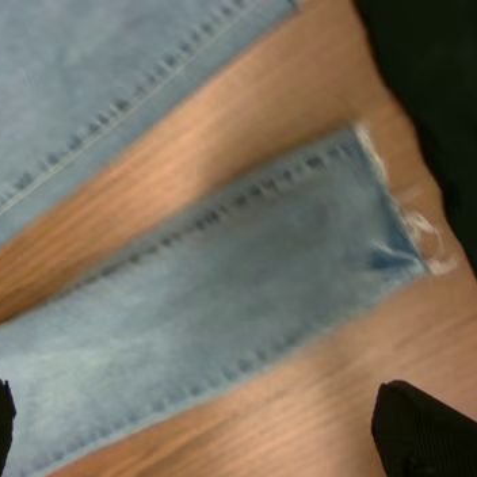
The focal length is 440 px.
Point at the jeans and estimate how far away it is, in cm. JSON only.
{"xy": [287, 252], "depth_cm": 33.1}
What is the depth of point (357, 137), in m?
0.306
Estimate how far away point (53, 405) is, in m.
0.381
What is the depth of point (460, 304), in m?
0.327
